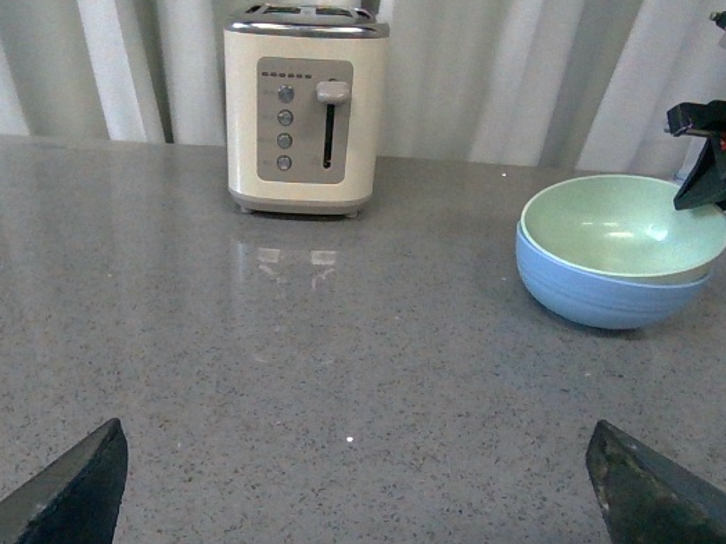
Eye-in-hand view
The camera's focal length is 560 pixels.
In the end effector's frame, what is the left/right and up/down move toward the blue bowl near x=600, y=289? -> 0.194 m right / 0.096 m down
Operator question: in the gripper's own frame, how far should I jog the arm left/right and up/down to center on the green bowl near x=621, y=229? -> 0.258 m right / 0.090 m down
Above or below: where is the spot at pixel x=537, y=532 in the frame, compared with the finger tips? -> below
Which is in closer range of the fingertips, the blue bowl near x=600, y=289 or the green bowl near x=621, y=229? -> the blue bowl
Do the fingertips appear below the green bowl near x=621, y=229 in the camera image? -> yes
